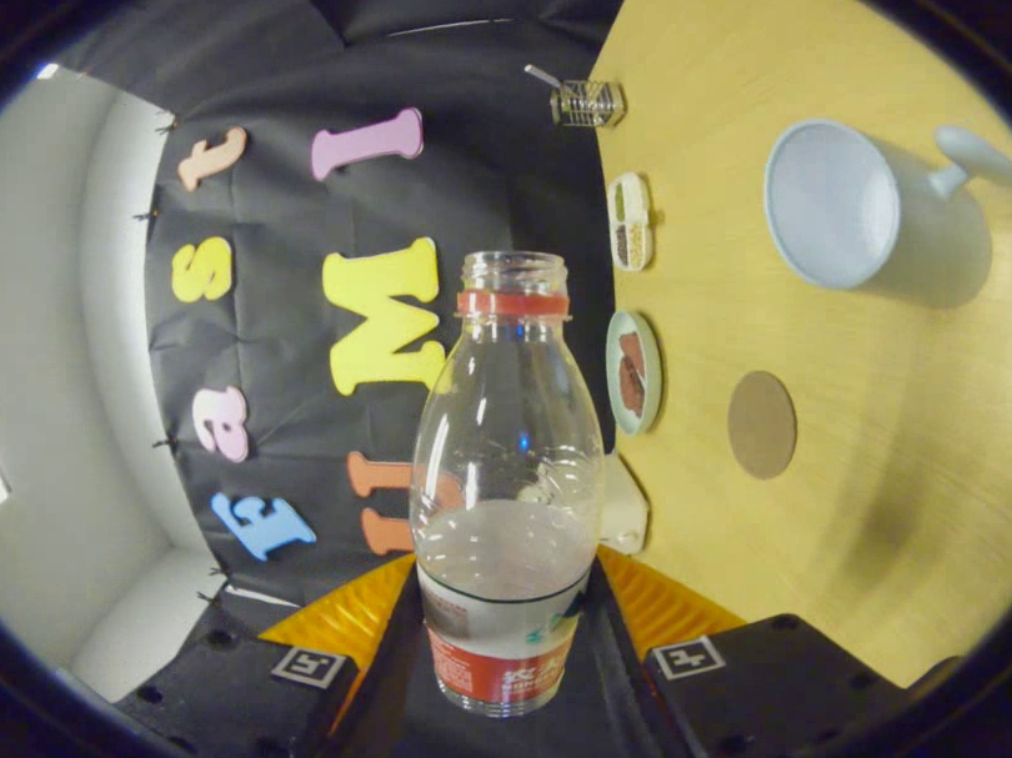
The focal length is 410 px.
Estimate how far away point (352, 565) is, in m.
1.05
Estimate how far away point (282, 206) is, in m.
0.84
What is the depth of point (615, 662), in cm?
7.6
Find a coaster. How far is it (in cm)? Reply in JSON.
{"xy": [762, 425], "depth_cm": 32.4}
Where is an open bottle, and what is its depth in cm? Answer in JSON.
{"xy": [507, 486], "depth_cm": 10.0}
